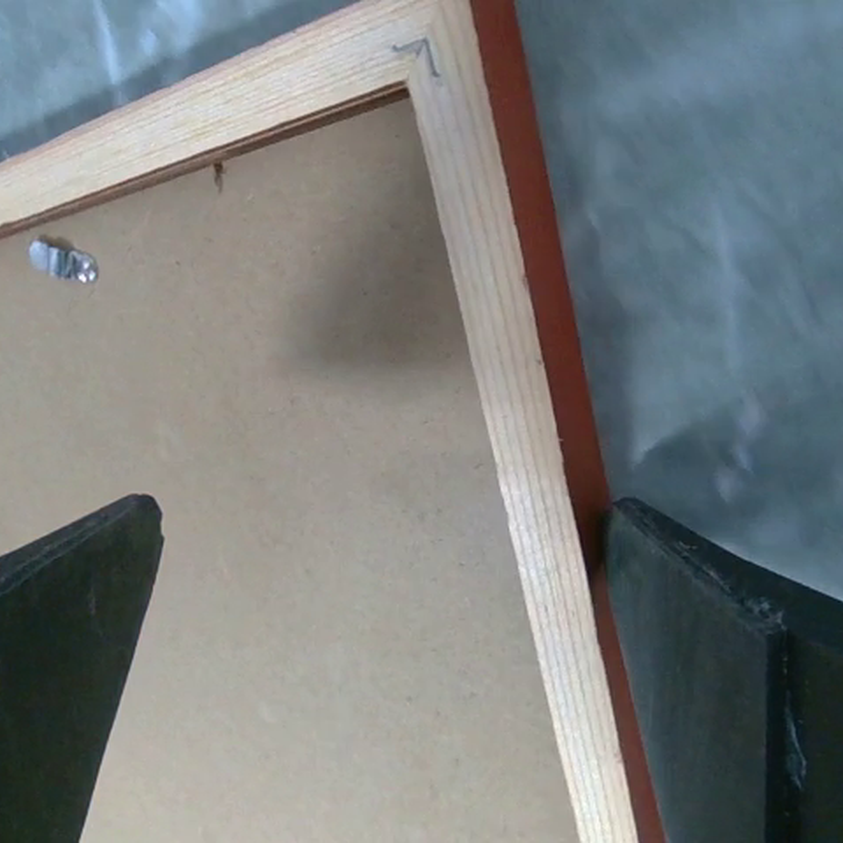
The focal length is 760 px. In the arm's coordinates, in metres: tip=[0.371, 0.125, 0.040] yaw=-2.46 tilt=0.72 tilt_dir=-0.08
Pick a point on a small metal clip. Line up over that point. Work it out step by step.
Small metal clip: at (57, 259)
Spot straight below the gripper: (436, 471)
Gap right in the picture ≈ -0.118 m
Gap up in the picture ≈ 0.036 m
Picture right, in the arm's axes = (cos(yaw), sin(yaw)) = (cos(-2.46), sin(-2.46)) = (-0.777, -0.630)
Picture up, in the arm's axes = (-sin(yaw), cos(yaw)) = (0.630, -0.777)
Move = gap right × picture right + gap up × picture up = -0.118 × (-0.777, -0.630) + 0.036 × (0.630, -0.777) = (0.114, 0.046) m
New position = tip + move = (0.371, 0.125) + (0.114, 0.046) = (0.485, 0.171) m
Distance to move = √(0.114² + 0.046²) = 0.123 m
Lined up to begin with (within 0.02 m)? 0.123 ≥ 0.02, so no
